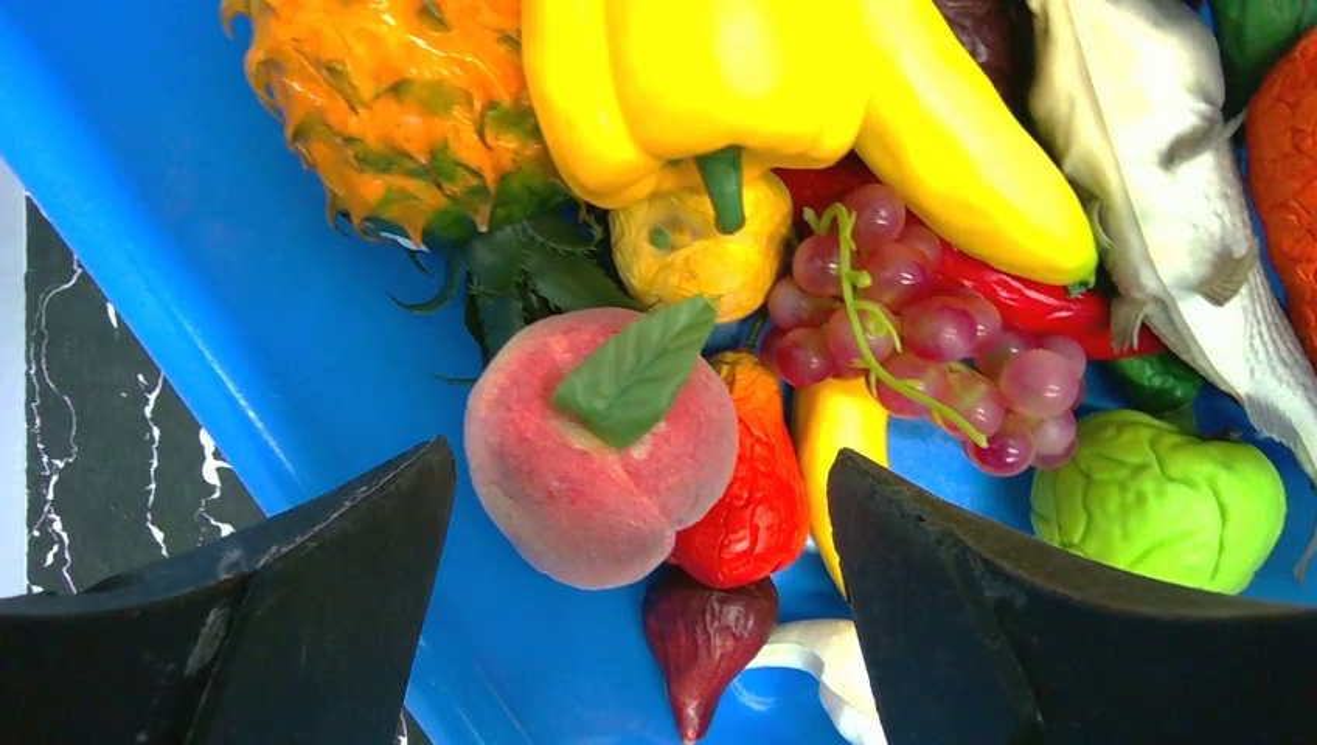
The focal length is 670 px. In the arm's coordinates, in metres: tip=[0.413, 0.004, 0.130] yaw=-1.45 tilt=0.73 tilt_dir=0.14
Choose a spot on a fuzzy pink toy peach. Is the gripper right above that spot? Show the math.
Fuzzy pink toy peach: pixel (590, 483)
Going straight down, the gripper lands at: (638, 457)
Error right in the image: about -0.011 m
Error up in the image: about -0.006 m
Image right, in the arm's axes = (cos(yaw), sin(yaw)) = (cos(-1.45), sin(-1.45)) = (0.121, -0.993)
Image up, in the arm's axes = (-sin(yaw), cos(yaw)) = (0.993, 0.121)
Move = error right * image right + error up * image up = -0.011 * (0.121, -0.993) + (-0.006) * (0.993, 0.121) = (-0.007, 0.010) m
Goal = tip + move = (0.413, 0.004) + (-0.007, 0.010) = (0.406, 0.014) m
Length of the move = sqrt((-0.007)^2 + 0.010^2) = 0.012 m
Lined up (within 0.02 m)? 0.012 < 0.02, so yes
